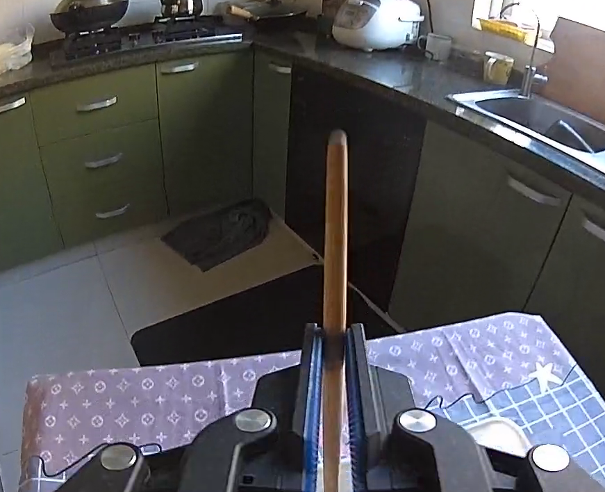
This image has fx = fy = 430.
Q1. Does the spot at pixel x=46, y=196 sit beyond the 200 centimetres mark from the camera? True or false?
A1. False

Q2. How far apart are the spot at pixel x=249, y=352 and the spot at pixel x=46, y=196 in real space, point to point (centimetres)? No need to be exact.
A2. ~95 centimetres

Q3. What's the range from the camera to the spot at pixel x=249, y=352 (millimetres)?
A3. ~1324 millimetres

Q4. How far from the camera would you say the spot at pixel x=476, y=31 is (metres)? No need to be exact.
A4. ~1.31 metres

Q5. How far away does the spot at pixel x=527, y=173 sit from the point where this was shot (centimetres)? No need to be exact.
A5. ~77 centimetres

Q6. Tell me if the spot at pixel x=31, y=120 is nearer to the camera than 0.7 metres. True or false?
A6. False

